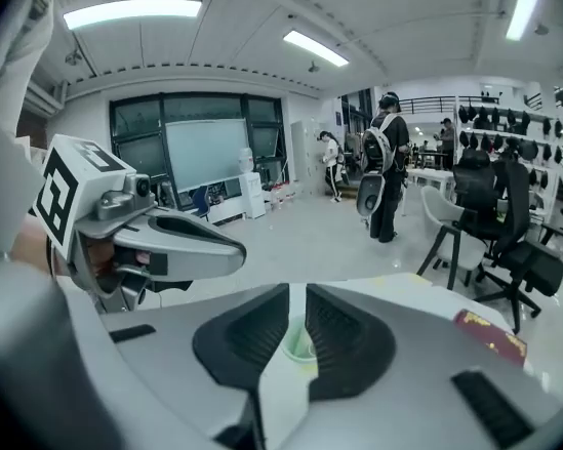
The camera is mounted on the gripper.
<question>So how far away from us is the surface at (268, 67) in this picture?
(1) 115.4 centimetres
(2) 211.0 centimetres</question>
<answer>(2)</answer>
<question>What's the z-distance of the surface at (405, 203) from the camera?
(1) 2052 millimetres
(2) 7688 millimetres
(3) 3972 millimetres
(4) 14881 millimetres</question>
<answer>(1)</answer>
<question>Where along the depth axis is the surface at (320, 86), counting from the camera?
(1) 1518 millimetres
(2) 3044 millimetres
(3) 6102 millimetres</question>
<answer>(2)</answer>
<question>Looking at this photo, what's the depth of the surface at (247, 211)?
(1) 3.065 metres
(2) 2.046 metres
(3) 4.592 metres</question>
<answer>(1)</answer>
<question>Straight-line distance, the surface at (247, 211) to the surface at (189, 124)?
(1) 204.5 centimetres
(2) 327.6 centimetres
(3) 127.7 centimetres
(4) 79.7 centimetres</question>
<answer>(1)</answer>
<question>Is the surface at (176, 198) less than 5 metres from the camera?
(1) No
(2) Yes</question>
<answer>(2)</answer>
